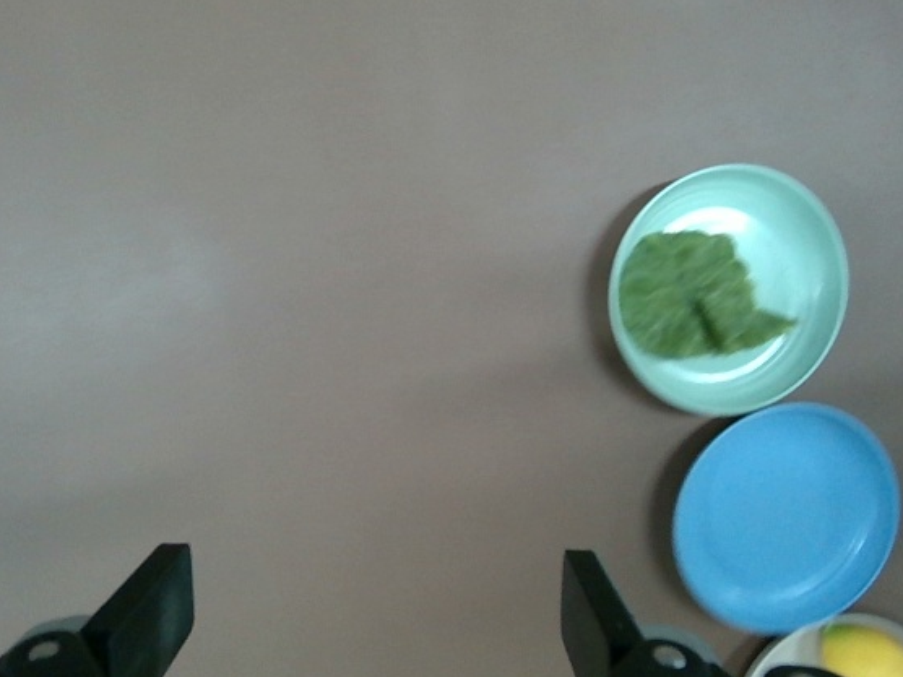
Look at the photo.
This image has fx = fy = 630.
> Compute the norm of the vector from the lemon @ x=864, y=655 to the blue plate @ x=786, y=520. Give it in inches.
4.8 in or so.
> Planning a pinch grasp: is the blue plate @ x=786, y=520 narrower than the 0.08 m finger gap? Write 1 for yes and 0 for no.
0
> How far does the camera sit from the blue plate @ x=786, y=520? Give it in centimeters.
53.3 cm, roughly.
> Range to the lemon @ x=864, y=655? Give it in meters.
Roughly 0.517 m.
